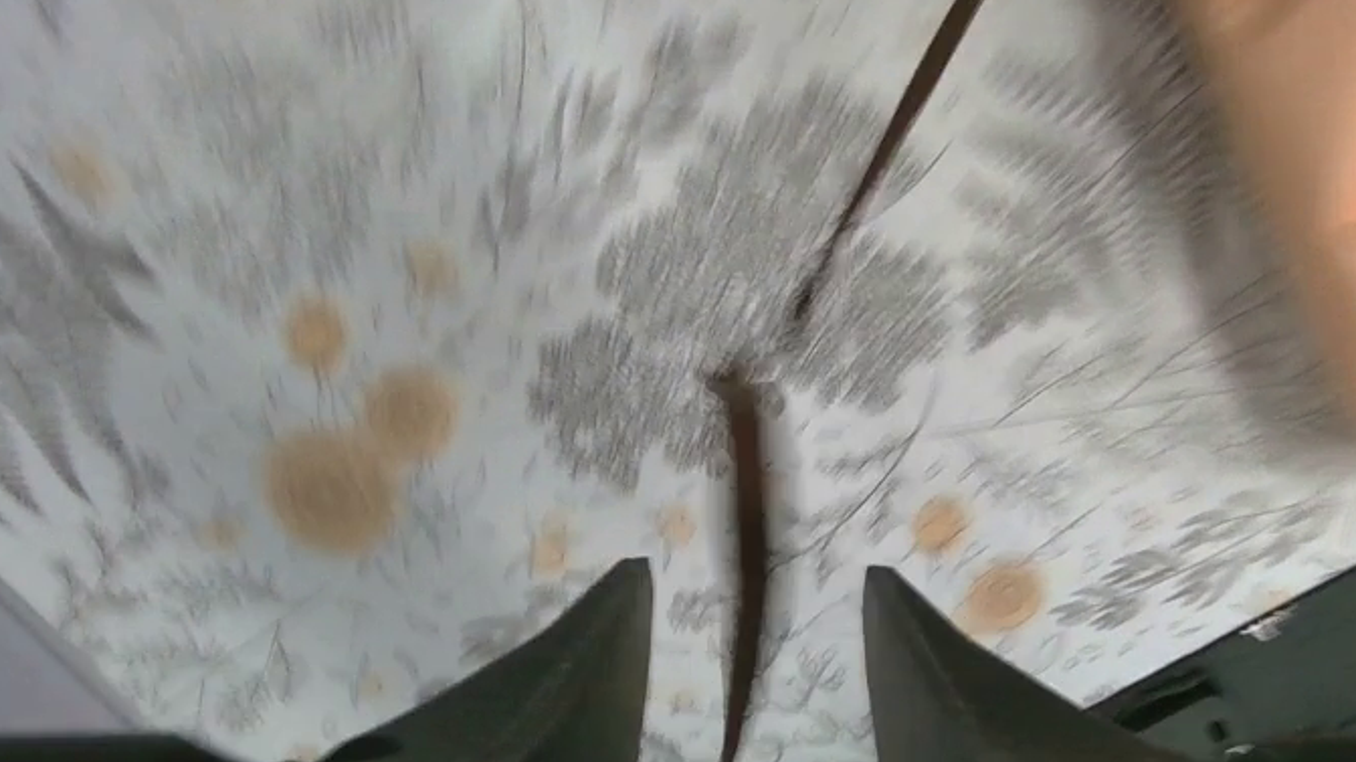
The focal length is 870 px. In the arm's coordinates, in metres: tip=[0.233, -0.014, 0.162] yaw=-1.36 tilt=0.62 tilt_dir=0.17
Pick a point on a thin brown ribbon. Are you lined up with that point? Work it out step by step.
Thin brown ribbon: pixel (730, 385)
Going straight down, the gripper lands at: (753, 408)
Error right in the image ≈ -0.007 m
Error up in the image ≈ 0.009 m
Image right, in the arm's axes = (cos(yaw), sin(yaw)) = (cos(-1.36), sin(-1.36)) = (0.209, -0.978)
Image up, in the arm's axes = (-sin(yaw), cos(yaw)) = (0.978, 0.209)
Move = error right × image right + error up × image up = -0.007 × (0.209, -0.978) + 0.009 × (0.978, 0.209) = (0.007, 0.009) m
Target = tip + move = (0.233, -0.014) + (0.007, 0.009) = (0.240, -0.005) m
Length of the move = √(0.007² + 0.009²) = 0.011 m
Lined up (within 0.02 m)? 0.011 < 0.02, so yes
